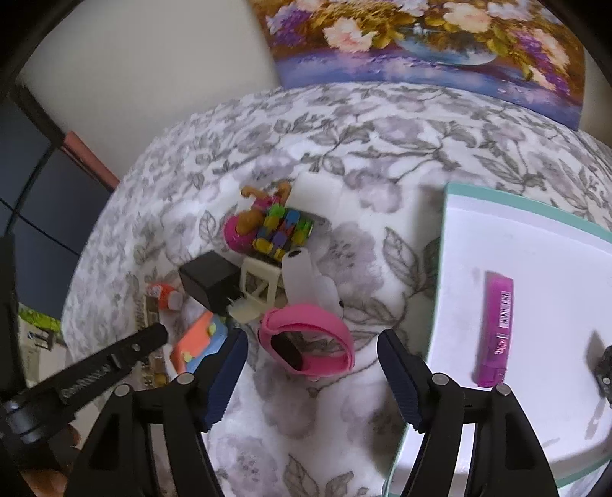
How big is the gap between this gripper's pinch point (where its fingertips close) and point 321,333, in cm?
4.2

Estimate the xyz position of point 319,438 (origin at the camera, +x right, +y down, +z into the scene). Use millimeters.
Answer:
(7, 121, 137)

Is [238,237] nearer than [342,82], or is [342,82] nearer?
[238,237]

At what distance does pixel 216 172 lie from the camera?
0.979ft

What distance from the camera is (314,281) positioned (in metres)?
0.14

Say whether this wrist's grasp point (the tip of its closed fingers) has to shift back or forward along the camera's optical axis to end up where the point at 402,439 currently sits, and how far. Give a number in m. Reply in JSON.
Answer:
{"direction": "back", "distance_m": 0.029}

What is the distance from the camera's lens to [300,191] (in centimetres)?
18.8

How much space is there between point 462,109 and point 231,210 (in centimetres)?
33.8

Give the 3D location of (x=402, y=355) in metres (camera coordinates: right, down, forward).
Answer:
(0.035, 0.032, 0.079)

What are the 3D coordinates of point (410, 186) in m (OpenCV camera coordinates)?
(0.093, -0.077, 0.194)

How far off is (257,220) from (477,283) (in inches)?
7.15

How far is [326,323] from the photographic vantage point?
122 millimetres

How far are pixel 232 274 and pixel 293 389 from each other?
100mm

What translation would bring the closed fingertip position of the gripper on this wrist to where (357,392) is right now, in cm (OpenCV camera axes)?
(3.2, 4.9, 1.5)

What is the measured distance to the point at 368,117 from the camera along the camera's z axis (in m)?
0.25

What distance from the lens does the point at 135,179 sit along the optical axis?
440 mm

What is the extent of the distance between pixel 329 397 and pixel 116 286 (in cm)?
35.9

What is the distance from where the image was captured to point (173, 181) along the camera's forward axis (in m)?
0.34

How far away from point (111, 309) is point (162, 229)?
0.16 meters

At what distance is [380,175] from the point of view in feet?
0.68

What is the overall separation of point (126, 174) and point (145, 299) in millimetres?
622

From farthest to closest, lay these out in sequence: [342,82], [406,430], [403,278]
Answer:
[342,82] → [403,278] → [406,430]

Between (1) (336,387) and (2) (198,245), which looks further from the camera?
(2) (198,245)

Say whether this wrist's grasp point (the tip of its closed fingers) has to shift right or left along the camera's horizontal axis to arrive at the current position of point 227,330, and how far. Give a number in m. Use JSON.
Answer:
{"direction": "left", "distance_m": 0.067}

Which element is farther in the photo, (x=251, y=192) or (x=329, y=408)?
(x=251, y=192)

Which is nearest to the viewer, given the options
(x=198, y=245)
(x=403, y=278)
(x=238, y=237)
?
(x=403, y=278)

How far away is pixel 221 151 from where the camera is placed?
323 mm
